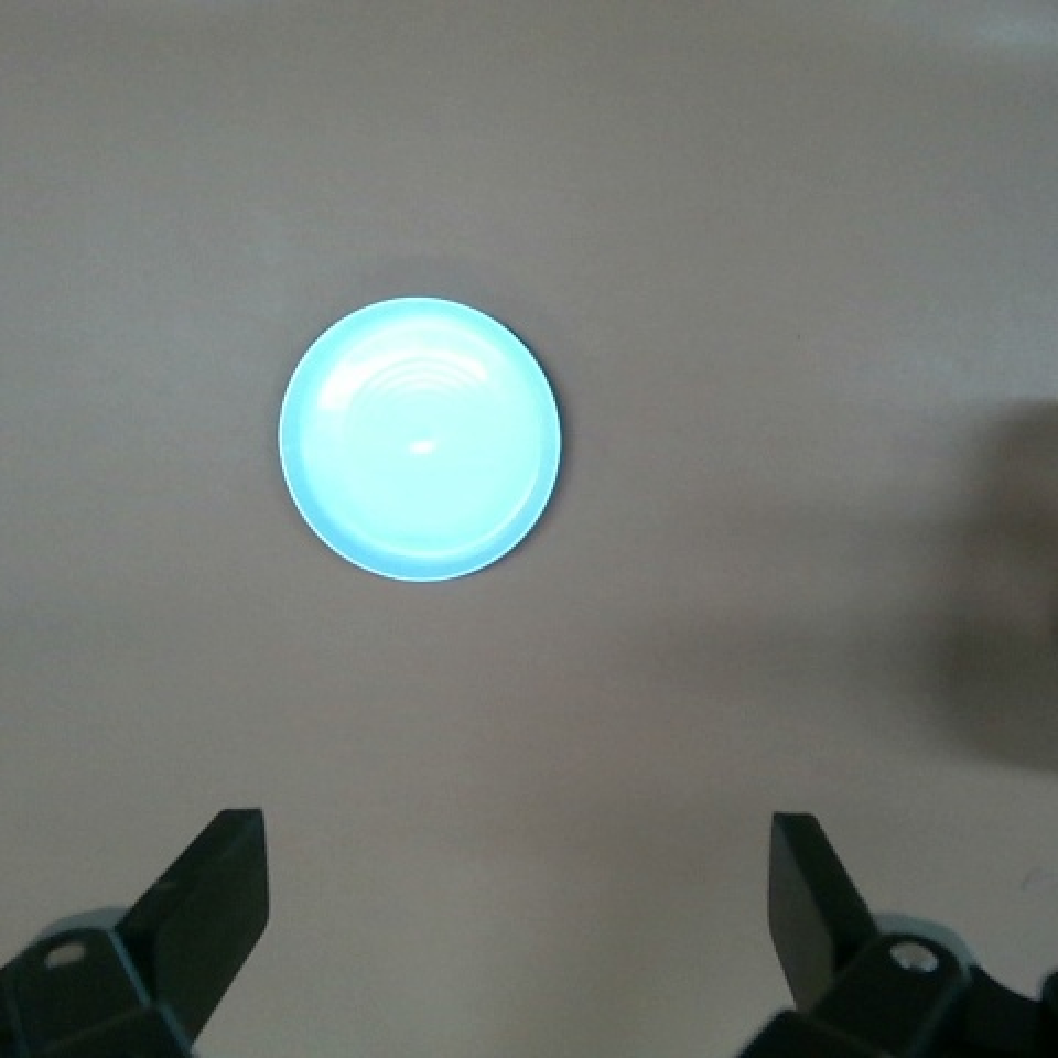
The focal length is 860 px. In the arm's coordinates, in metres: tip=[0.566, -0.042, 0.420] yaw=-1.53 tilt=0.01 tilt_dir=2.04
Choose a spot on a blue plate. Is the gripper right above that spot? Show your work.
Blue plate: pixel (419, 417)
Where the gripper would land: (565, 570)
Error right in the picture ≈ -0.095 m
Error up in the picture ≈ 0.106 m
Picture right, in the arm's axes = (cos(yaw), sin(yaw)) = (cos(-1.53), sin(-1.53)) = (0.041, -0.999)
Picture up, in the arm's axes = (-sin(yaw), cos(yaw)) = (0.999, 0.041)
Move = error right × picture right + error up × picture up = -0.095 × (0.041, -0.999) + 0.106 × (0.999, 0.041) = (0.102, 0.099) m
New position = tip + move = (0.566, -0.042) + (0.102, 0.099) = (0.668, 0.057) m
Distance to move = √(0.102² + 0.099²) = 0.142 m
Lined up (within 0.02 m)? 0.142 ≥ 0.02, so no
